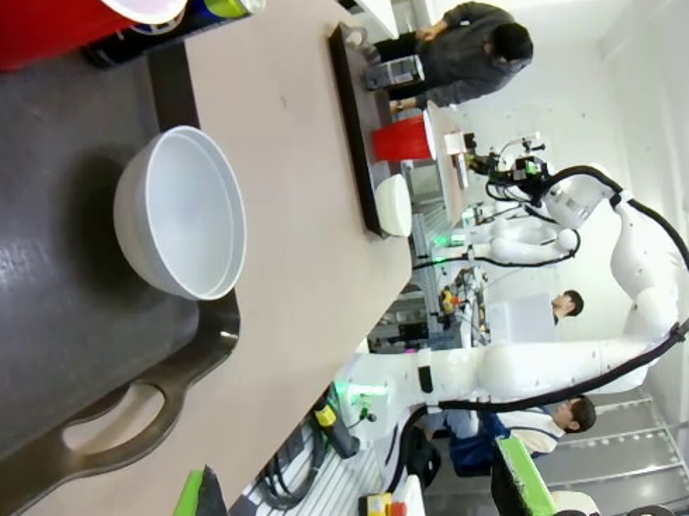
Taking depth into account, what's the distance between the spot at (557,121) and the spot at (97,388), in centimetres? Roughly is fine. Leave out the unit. 500
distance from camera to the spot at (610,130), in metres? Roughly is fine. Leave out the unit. 4.41
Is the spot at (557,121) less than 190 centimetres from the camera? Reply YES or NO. NO.
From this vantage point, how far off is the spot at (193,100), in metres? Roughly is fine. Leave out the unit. 0.38
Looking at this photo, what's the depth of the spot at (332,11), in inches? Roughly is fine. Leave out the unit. 36
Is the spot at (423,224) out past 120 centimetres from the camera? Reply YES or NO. YES.
